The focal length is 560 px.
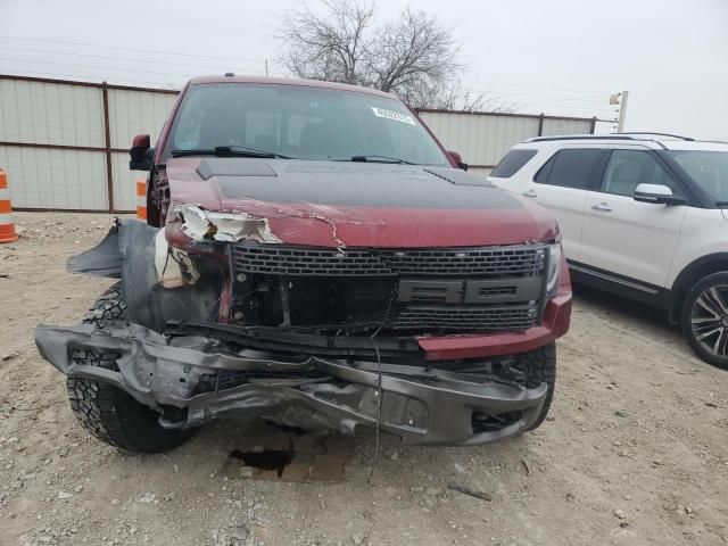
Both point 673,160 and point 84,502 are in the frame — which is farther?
point 673,160

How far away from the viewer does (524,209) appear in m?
2.52

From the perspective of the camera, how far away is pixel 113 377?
2.11 meters

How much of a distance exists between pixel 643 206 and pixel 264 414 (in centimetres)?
436

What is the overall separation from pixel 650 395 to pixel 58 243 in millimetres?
7727

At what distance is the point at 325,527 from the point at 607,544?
1204 mm

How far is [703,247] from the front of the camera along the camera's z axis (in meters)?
4.56

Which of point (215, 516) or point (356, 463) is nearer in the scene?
point (215, 516)

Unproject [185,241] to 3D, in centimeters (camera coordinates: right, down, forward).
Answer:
(-67, -12, 209)

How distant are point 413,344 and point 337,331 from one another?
0.31 metres

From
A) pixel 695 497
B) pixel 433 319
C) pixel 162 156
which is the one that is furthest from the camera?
pixel 162 156

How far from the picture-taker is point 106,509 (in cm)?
242

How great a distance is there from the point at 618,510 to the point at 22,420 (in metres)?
3.13

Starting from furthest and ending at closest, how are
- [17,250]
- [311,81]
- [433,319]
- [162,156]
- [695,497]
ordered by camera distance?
1. [17,250]
2. [311,81]
3. [162,156]
4. [695,497]
5. [433,319]

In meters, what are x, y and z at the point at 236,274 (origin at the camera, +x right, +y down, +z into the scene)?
(-0.48, 0.01, 2.07)

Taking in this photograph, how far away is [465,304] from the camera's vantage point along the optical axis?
224 cm

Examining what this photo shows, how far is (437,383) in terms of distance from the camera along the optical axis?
2146mm

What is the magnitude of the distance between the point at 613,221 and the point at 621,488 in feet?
10.8

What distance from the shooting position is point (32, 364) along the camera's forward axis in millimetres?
3717

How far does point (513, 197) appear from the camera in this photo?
8.93 feet

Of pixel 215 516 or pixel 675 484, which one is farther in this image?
pixel 675 484

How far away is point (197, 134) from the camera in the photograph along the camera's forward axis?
3.35 metres

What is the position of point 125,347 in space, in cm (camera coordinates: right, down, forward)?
(-91, 28, 212)
